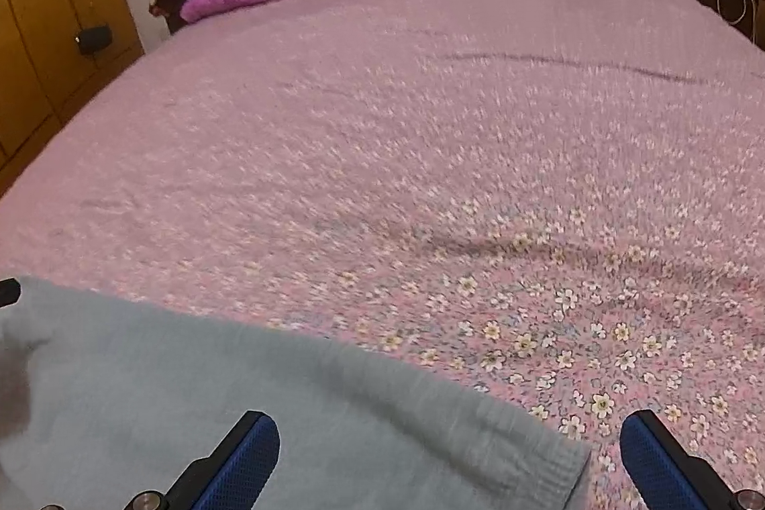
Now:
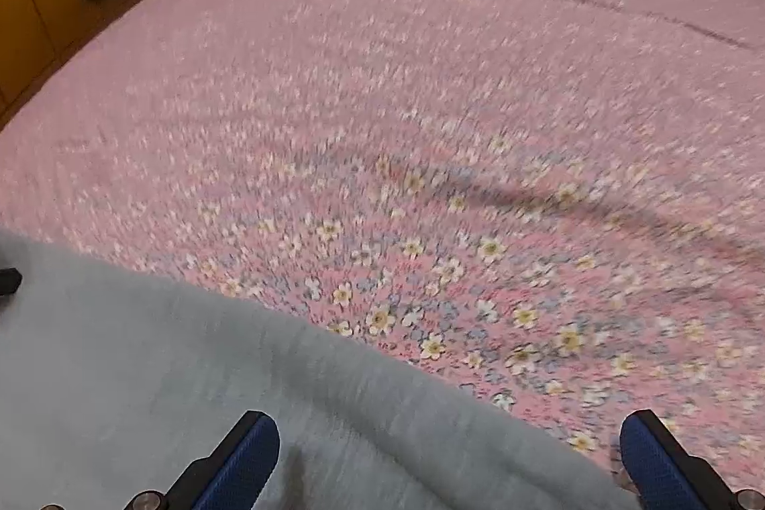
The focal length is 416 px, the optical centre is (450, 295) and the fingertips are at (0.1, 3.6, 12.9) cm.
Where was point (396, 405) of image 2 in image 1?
[409, 392]
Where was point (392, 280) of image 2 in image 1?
[398, 313]
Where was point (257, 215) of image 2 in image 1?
[290, 269]
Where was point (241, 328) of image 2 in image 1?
[290, 351]
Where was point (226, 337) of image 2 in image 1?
[276, 358]
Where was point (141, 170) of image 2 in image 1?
[180, 232]
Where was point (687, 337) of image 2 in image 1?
[616, 337]
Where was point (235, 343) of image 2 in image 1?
[284, 361]
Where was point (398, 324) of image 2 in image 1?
[404, 343]
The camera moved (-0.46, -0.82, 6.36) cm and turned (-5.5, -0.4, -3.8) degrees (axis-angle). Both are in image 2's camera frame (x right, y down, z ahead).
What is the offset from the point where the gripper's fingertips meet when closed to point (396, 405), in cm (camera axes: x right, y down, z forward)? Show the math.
Match in image 1: (409, 392)
Lens distortion: small
Corrected for the turn = (409, 392) rotated by (5.5, 0.4, 3.8) degrees = (408, 348)
Disparity in y = 348 - 405 = -57 px
Pixels from centre = 348 - 295 = 53 px
Depth = (focal length * move down - pixels from centre * move ahead) / disparity = (416 * (-0.82) - 53 * 6.36) / (-57) = (-341.12 - 337.08) / (-57) = -678.2 / (-57) = 11.9 cm
Right of the camera = (x - centre x) * depth / focal length = (396 - 450) * 11.9 / 416 = -1.5 cm
Down from the camera = (y - centre y) * depth / focal length = (405 - 295) * 11.9 / 416 = 3.1 cm
From the fingertips = (right, down, depth) - fingertips = (-1.5, 3.1, 11.9) - (0.1, 3.6, 12.9) = (-1.6, -0.5, -1.0) cm
Between the fingers? yes
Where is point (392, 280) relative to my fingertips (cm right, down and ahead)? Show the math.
Match in image 1: (398, 313)
Lens distortion: too large to triangulate
Depth by eye: about 15.8 cm
Right of the camera = (x - centre x) * depth / focal length = (392 - 450) * 15.8 / 416 = -2.2 cm
Down from the camera = (y - centre y) * depth / focal length = (280 - 295) * 15.8 / 416 = -0.6 cm
From the fingertips = (right, down, depth) - fingertips = (-2.2, -0.6, 15.8) - (0.1, 3.6, 12.9) = (-2.3, -4.2, 2.9) cm
Between the fingers? no
